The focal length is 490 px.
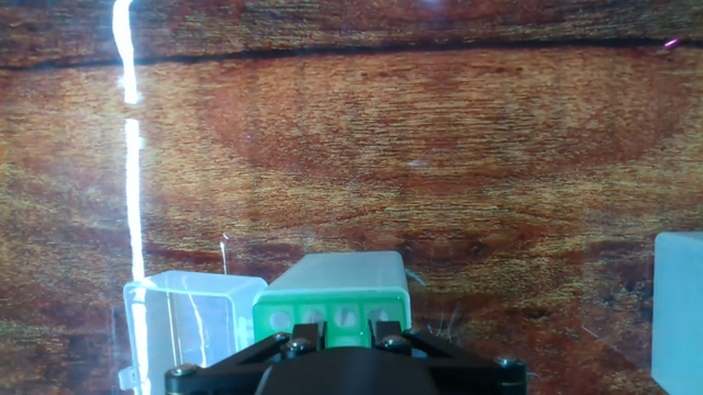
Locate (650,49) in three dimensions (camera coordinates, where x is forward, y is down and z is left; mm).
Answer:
(375, -108, -223)

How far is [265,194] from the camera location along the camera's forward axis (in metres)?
0.398

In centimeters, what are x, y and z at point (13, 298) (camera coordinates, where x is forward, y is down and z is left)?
(41.6, 8.9, 28.6)

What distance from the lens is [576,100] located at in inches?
14.97

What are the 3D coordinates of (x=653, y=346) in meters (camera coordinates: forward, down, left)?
(0.387, 0.119, -0.232)

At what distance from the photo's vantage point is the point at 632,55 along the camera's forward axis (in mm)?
376

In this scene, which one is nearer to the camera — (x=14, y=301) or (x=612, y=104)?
(x=612, y=104)

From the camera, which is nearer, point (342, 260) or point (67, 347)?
point (342, 260)

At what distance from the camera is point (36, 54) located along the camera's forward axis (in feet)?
1.307

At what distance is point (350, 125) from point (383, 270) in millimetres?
130

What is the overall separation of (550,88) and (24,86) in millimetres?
416

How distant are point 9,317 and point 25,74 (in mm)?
203

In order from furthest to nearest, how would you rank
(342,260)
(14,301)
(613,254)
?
(14,301)
(613,254)
(342,260)

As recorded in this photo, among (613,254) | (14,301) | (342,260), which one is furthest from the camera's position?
(14,301)

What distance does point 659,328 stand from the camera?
0.377 meters

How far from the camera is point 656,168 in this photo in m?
0.381

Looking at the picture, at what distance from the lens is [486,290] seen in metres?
0.396

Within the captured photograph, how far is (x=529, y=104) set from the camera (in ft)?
1.253

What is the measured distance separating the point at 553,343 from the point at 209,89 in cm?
34.0

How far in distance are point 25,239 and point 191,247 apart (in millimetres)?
139

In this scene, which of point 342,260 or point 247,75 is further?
point 247,75

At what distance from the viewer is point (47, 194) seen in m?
0.407

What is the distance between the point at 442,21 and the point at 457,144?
0.310 ft
